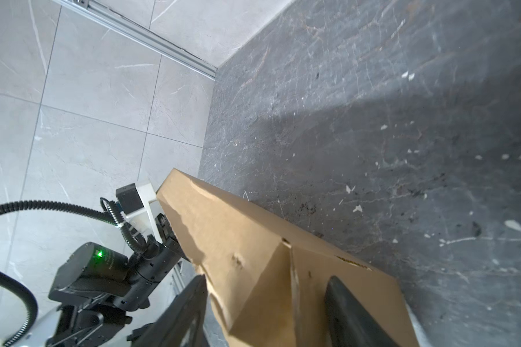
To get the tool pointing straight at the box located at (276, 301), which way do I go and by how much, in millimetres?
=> To face the box located at (276, 301) head-on, the hand should translate 6 millimetres right and 1 millimetre down.
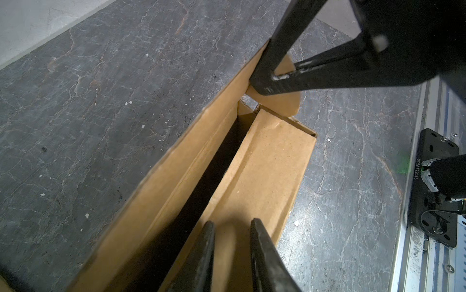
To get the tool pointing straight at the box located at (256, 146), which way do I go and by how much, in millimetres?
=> To face the box located at (256, 146) head-on, the hand should translate 18 millimetres right and 30 millimetres up.
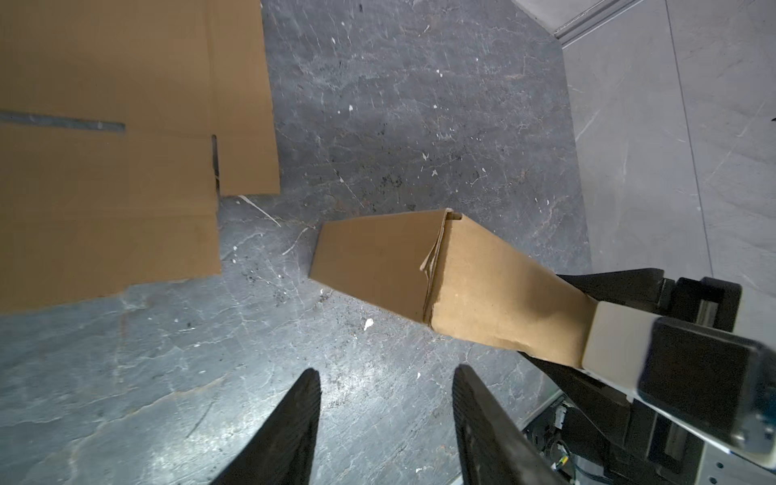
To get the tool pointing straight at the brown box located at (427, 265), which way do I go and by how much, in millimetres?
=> To face the brown box located at (427, 265) head-on, the hand should translate 20 millimetres right and 17 millimetres up.
